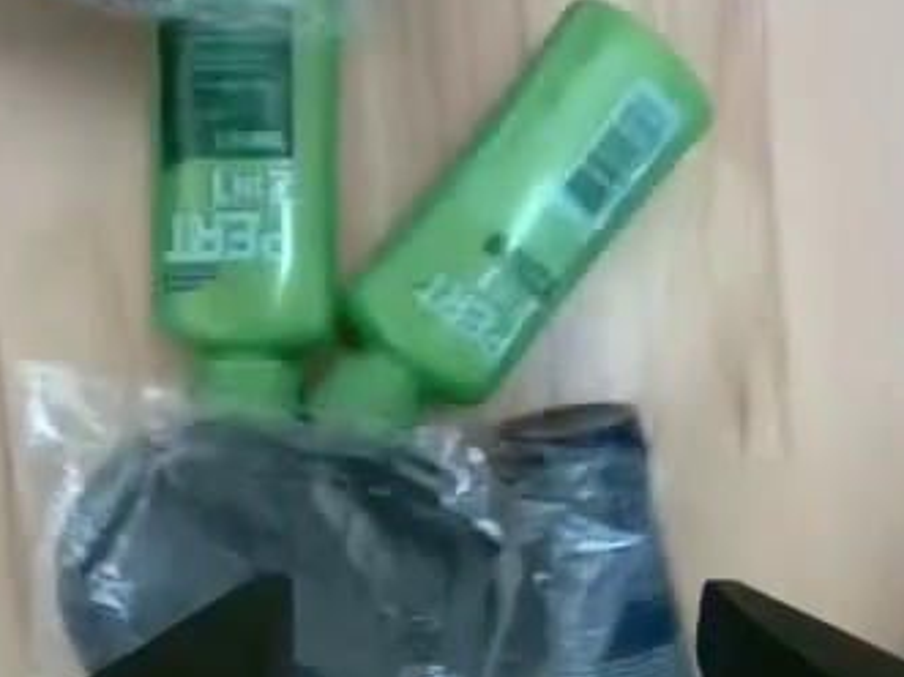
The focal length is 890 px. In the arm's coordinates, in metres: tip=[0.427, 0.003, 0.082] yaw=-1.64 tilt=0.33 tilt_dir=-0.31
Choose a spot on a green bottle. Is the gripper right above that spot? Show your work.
Green bottle: pixel (604, 116)
Where the gripper would land: (444, 551)
Error right in the image ≈ 0.031 m
Error up in the image ≈ 0.084 m
Image right, in the arm's axes = (cos(yaw), sin(yaw)) = (cos(-1.64), sin(-1.64)) = (-0.069, -0.998)
Image up, in the arm's axes = (-sin(yaw), cos(yaw)) = (0.998, -0.069)
Move = error right × image right + error up × image up = 0.031 × (-0.069, -0.998) + 0.084 × (0.998, -0.069) = (0.082, -0.037) m
Target = tip + move = (0.427, 0.003) + (0.082, -0.037) = (0.509, -0.034) m
Distance to move = √(0.082² + (-0.037)²) = 0.090 m
Lined up (within 0.02 m)? 0.090 ≥ 0.02, so no
